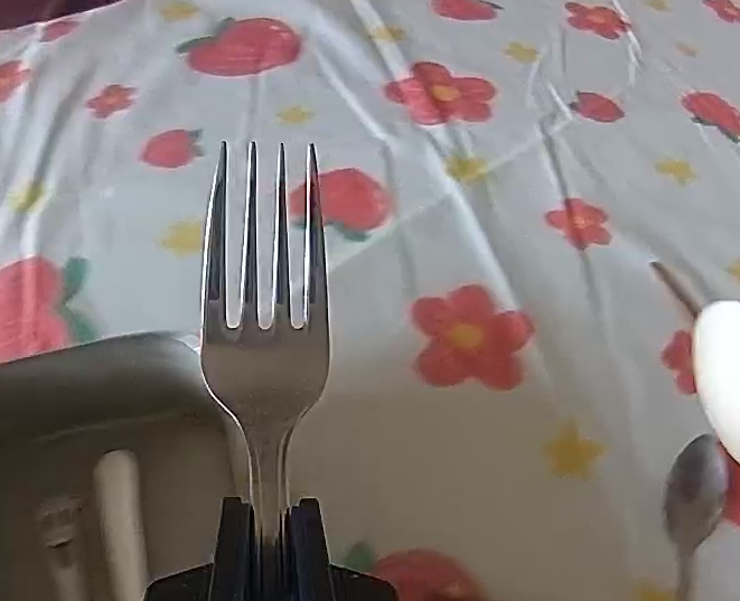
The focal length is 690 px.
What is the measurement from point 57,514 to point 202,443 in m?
0.064

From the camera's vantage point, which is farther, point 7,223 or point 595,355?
point 7,223

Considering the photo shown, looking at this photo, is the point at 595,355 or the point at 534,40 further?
the point at 534,40

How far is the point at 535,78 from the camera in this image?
0.429 metres

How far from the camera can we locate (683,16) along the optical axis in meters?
0.513

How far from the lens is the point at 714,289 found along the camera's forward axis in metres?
0.324

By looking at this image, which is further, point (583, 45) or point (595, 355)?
point (583, 45)

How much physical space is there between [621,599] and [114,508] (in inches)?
7.68

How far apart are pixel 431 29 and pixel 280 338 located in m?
0.379

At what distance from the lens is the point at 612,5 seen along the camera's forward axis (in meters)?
0.509

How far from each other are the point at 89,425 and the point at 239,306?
13.9cm

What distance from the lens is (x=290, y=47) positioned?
439 mm

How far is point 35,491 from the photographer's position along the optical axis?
0.240m

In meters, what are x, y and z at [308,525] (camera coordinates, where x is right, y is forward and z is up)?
(-0.010, 0.109, -0.037)

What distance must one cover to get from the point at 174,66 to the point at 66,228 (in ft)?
0.500

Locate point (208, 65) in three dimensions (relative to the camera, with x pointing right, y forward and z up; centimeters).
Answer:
(-10.1, 42.4, 15.5)

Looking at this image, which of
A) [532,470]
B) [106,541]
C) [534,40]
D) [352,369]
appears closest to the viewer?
[106,541]

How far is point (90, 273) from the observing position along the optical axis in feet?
1.028

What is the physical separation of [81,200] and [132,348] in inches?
6.10

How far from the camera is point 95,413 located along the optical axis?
0.247 meters

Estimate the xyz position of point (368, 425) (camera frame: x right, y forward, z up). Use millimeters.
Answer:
(0, 271, -50)

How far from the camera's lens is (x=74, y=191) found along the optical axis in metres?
0.349

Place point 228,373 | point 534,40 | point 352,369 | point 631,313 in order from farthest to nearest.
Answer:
point 534,40, point 631,313, point 352,369, point 228,373
